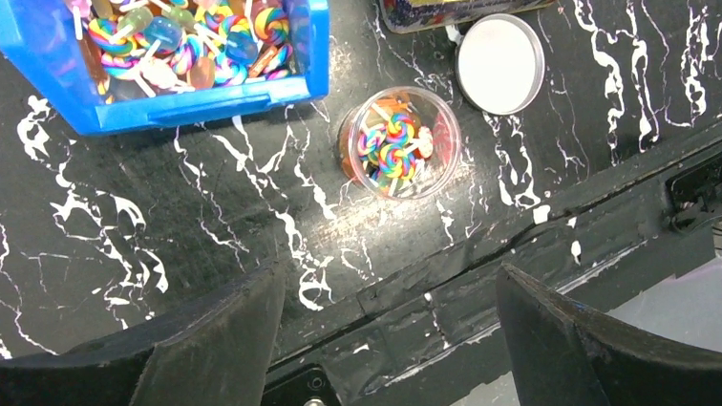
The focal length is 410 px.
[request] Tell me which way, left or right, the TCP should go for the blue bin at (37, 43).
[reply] Left.
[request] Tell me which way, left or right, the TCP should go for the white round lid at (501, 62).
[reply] Right.
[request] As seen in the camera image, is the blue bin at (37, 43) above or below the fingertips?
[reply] Above.
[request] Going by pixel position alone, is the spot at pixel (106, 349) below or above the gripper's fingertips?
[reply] Below.
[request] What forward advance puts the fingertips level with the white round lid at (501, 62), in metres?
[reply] About 0.265 metres.
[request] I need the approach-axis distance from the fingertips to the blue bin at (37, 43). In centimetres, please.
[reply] About 10.8 centimetres.
